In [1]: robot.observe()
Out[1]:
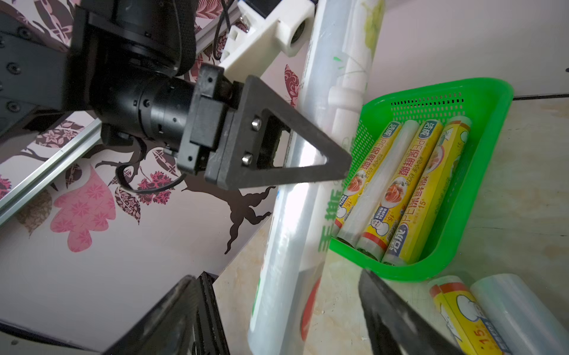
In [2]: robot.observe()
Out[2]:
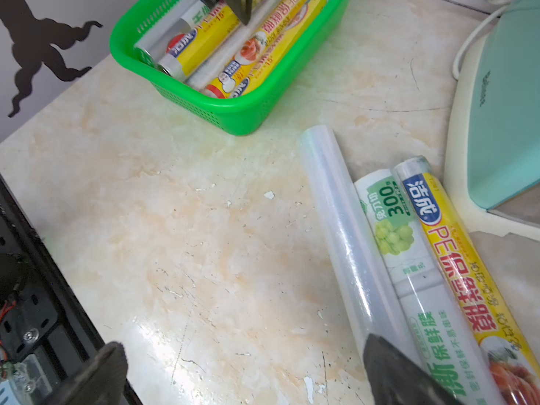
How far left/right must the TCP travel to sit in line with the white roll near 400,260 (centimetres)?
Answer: right by 15.0 centimetres
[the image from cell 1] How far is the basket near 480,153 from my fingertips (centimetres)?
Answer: about 32.8 centimetres
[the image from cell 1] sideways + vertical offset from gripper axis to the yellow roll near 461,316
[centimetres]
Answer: right by 20.0 centimetres, down by 14.2 centimetres
